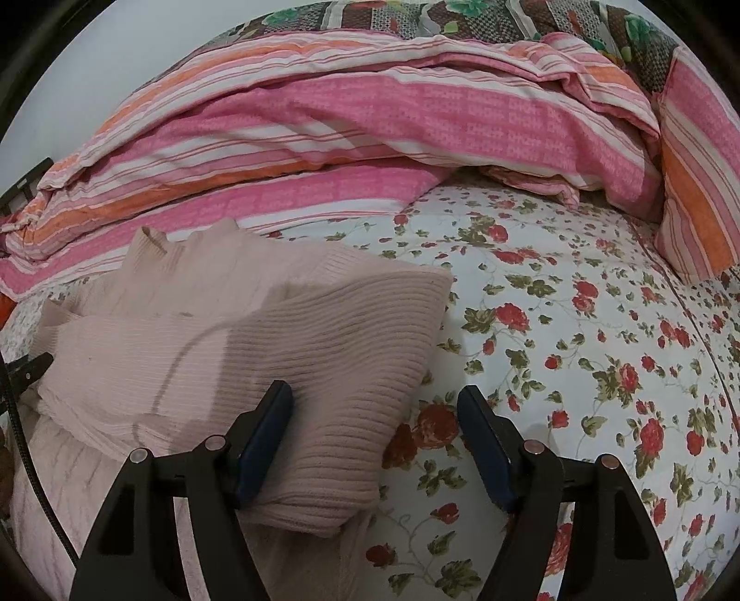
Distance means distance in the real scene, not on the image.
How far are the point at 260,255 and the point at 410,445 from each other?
0.164 metres

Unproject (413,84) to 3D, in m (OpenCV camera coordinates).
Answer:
(0.034, -0.208, 0.194)

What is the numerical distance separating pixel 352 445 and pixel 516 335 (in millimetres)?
102

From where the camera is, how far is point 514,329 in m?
0.139

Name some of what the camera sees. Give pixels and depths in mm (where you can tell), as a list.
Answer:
- sheet (577, 347): 127 mm
- sweater (277, 333): 133 mm
- patterned quilt (416, 18)

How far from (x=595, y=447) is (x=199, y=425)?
17.2 centimetres

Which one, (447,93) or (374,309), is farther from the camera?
(447,93)

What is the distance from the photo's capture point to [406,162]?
0.260 meters

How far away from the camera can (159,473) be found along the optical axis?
0.187ft

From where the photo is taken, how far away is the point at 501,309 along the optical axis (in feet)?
0.493

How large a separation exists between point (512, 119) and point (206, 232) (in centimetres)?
30.5

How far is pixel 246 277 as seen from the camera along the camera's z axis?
0.178 m

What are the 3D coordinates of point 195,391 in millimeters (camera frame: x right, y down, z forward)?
(-85, 36, 113)

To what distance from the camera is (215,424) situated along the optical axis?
102 millimetres

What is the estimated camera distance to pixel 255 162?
254 mm

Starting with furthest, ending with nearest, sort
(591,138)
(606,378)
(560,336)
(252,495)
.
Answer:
(591,138) > (560,336) > (606,378) > (252,495)

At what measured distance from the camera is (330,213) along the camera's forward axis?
236 millimetres

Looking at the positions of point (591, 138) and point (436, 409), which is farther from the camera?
point (591, 138)
